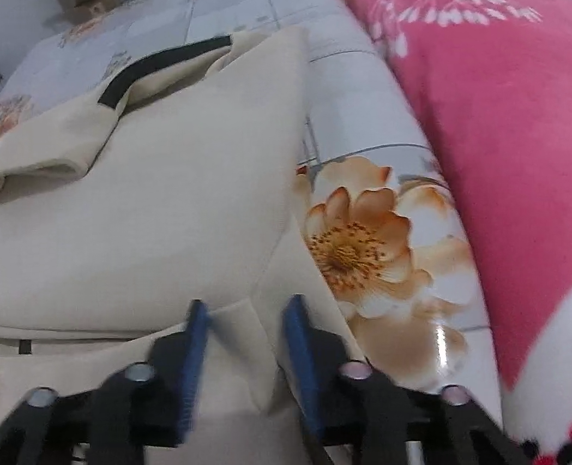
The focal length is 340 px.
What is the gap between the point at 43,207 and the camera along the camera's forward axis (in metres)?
0.19

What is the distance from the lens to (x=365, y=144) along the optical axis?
6.59 inches

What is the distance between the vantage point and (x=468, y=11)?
19.7cm

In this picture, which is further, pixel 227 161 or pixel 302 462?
pixel 227 161

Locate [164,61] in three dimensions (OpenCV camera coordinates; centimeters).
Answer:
(-8.8, -13.0, 21.9)

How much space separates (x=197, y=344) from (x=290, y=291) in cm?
4.4

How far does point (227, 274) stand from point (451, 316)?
0.09 metres

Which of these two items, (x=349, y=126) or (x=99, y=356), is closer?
(x=99, y=356)

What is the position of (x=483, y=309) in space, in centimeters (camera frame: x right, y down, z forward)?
(8.6, 3.3, 12.4)

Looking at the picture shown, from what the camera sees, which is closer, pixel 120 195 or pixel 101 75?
pixel 120 195

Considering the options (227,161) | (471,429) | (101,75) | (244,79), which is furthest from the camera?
(101,75)

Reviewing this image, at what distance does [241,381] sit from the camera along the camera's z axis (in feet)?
0.39

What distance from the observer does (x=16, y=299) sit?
14.2 cm

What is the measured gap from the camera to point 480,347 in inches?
4.45

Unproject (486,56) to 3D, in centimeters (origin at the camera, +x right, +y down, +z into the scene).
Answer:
(13.5, -11.2, 16.9)

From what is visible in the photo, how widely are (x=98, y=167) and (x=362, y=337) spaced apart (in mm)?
184

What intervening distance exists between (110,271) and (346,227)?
0.11 m

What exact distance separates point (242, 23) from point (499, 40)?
0.24 meters

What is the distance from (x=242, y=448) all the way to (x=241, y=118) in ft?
0.53

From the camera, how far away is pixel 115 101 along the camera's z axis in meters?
0.21

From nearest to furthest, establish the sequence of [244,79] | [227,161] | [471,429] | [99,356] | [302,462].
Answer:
1. [471,429]
2. [302,462]
3. [99,356]
4. [227,161]
5. [244,79]

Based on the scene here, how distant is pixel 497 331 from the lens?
4.76 inches

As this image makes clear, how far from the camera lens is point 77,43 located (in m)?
0.40
